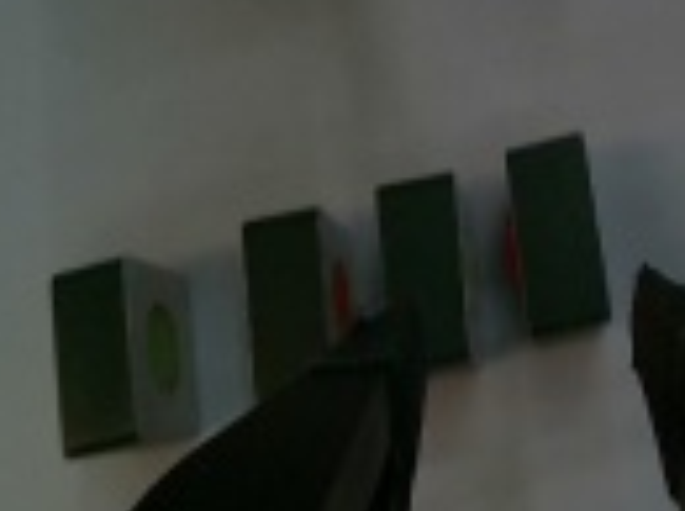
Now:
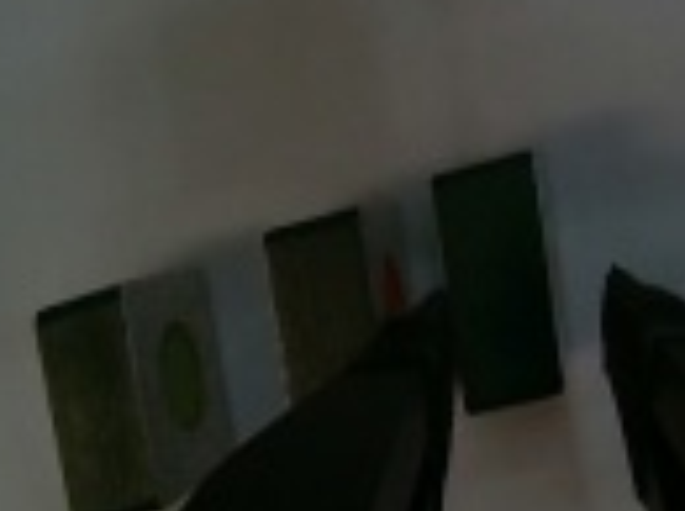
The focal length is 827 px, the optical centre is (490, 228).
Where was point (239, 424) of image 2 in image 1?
[203, 399]
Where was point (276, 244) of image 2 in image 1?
[250, 233]
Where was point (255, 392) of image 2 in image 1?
[221, 382]
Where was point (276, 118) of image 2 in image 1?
[258, 159]
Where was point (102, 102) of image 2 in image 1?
[117, 136]
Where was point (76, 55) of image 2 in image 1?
[99, 97]
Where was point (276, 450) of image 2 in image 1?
on the gripper
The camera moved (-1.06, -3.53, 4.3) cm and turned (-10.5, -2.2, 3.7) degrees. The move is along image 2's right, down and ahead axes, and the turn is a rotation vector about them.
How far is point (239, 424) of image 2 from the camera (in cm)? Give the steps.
Same point in image 1: (203, 399)
Lens distortion: small, but non-square pixels can throw off triangulation
Depth ≈ 19.8 cm
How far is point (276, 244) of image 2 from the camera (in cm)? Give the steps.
Same point in image 1: (250, 233)
Lens distortion: small
With the camera's turn undone = (250, 233) rotated by (10.5, 2.2, -3.7) degrees = (277, 95)
Shift in y = 95 − 244 = -149 px
Pixels from centre = 95 − 228 = -133 px
Depth = (focal length × move down − pixels from centre × move ahead) / shift = (827 × (-3.53) − (-133) × 4.3) / (-149) = (-2919.31 − (-571.9)) / (-149) = -2347.41 / (-149) = 15.8 cm
